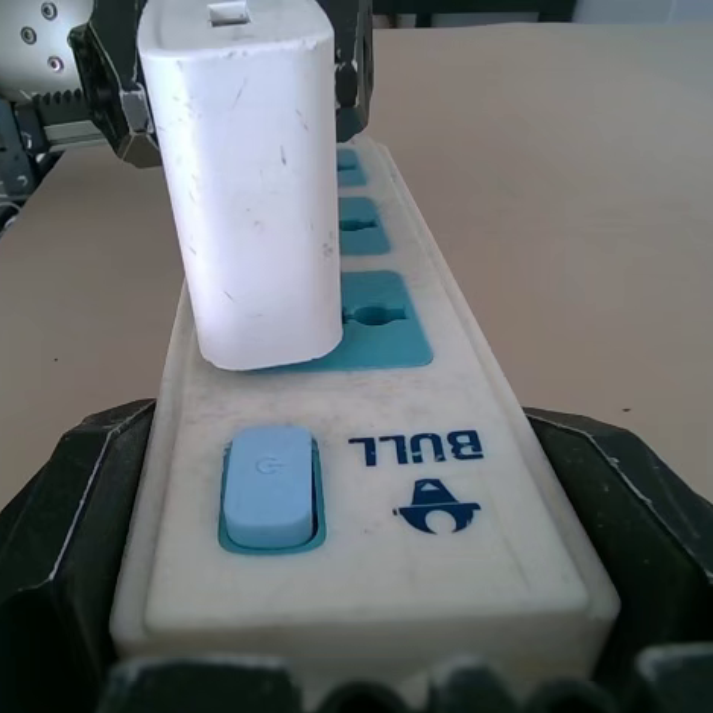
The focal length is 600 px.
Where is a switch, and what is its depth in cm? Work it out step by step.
Pixel: (265, 482)
Edges: (223, 487), (315, 489)
Size in pixels = sqrt((315 - 223)^2 + (489 - 487)^2) = 92 px
Real size ≈ 1.1 cm
Distance = focal length * real size / size in pixels = 600 * 1.1 / 92 = 7.2 cm
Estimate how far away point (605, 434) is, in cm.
7.5
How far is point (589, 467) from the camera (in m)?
0.07
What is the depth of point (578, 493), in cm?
7.3
